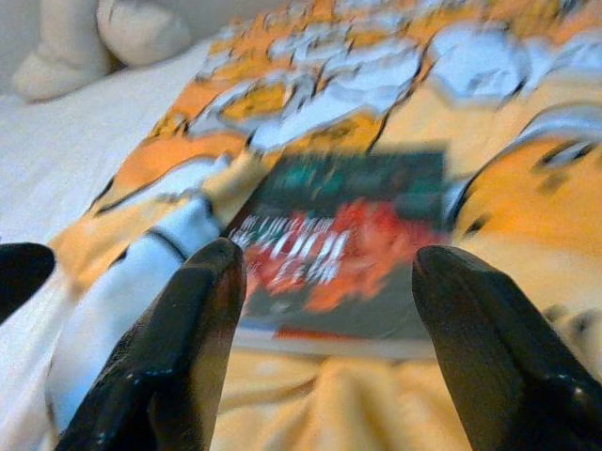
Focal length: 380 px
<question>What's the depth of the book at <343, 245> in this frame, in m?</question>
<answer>Close to 0.219m.</answer>
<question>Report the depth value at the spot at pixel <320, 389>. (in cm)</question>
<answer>15.9cm from the camera.</answer>
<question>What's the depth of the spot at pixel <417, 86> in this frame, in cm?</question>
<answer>About 41.5cm.</answer>
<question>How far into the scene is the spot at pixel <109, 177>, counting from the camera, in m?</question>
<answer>Depth: 0.461m.</answer>
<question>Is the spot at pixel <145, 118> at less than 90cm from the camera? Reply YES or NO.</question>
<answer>YES</answer>
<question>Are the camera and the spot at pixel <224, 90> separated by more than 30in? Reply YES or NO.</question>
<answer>NO</answer>
